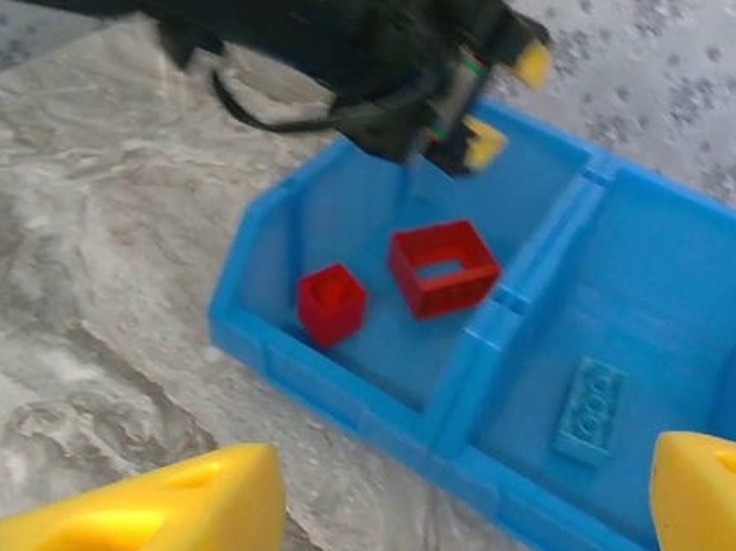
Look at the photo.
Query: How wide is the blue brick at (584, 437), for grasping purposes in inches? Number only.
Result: 1.2
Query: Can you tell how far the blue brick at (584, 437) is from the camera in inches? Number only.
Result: 15.9
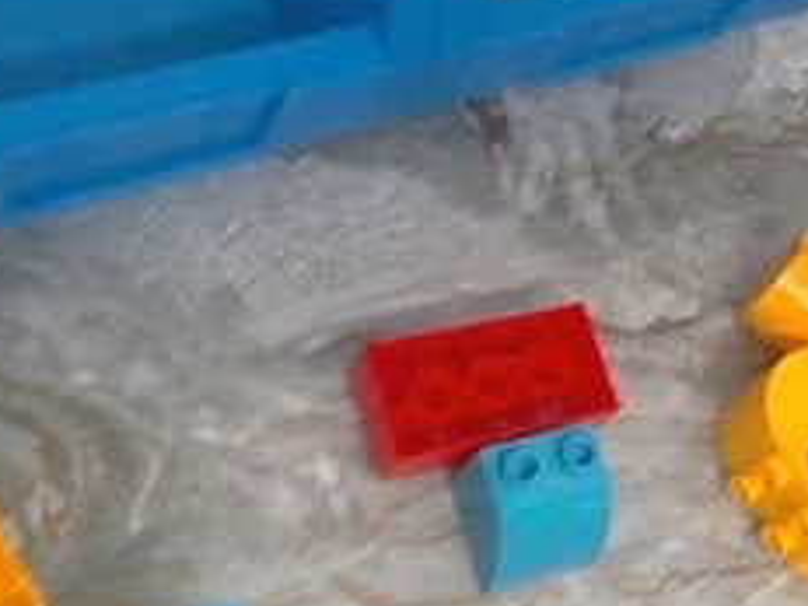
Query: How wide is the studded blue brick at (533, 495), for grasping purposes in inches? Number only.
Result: 1.5
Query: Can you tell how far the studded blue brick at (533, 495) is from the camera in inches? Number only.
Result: 13.3
